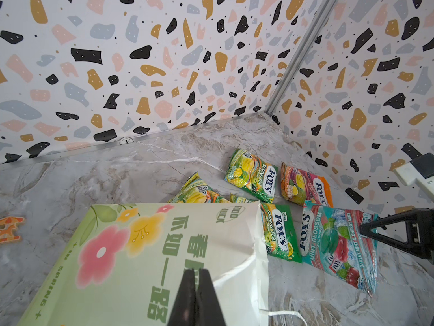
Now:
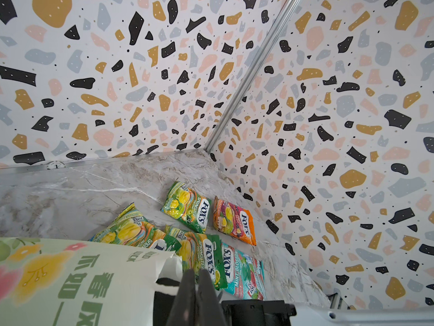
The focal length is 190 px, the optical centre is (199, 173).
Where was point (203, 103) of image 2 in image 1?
[264, 55]
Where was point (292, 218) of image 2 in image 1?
[384, 185]
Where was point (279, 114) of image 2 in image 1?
[372, 49]
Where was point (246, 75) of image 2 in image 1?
[322, 5]
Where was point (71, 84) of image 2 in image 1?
[131, 56]
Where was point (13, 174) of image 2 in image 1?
[95, 151]
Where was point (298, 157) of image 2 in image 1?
[400, 105]
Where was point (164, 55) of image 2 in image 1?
[219, 0]
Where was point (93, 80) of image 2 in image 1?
[150, 47]
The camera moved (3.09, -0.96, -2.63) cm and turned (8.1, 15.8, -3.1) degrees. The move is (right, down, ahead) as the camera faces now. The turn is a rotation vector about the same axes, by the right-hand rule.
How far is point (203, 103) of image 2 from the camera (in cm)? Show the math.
In image 1: (264, 55)
Lens distortion: small, but non-square pixels can throw off triangulation
Depth: about 72.5 cm
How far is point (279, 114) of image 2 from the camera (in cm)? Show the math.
In image 1: (372, 49)
Lens distortion: small, but non-square pixels can throw off triangulation
Depth: about 72.4 cm
